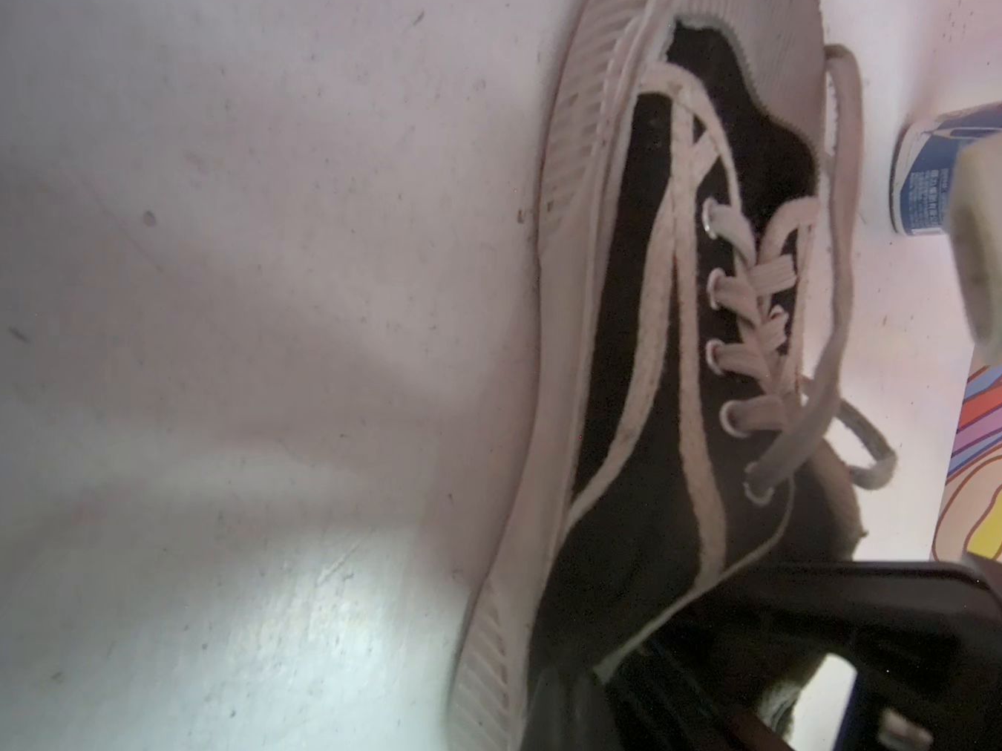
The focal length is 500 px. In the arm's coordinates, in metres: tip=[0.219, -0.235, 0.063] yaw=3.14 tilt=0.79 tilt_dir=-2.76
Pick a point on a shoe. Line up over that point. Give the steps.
Shoe: pixel (684, 469)
Spot straight below the gripper: (429, 595)
Gap right in the picture: about 0.033 m
Gap up in the picture: about 0.037 m
Picture right, in the arm's axes = (cos(yaw), sin(yaw)) = (cos(3.14), sin(3.14)) = (-1.000, 0.002)
Picture up, in the arm's axes = (-sin(yaw), cos(yaw)) = (-0.002, -1.000)
Move = gap right * picture right + gap up * picture up = 0.033 * (-1.000, 0.002) + 0.037 * (-0.002, -1.000) = (-0.033, -0.037) m
New position = tip + move = (0.219, -0.235) + (-0.033, -0.037) = (0.186, -0.272) m
Length of the move = sqrt((-0.033)^2 + (-0.037)^2) = 0.050 m
Lined up before moving (within 0.02 m)? 0.050 >= 0.02, so no
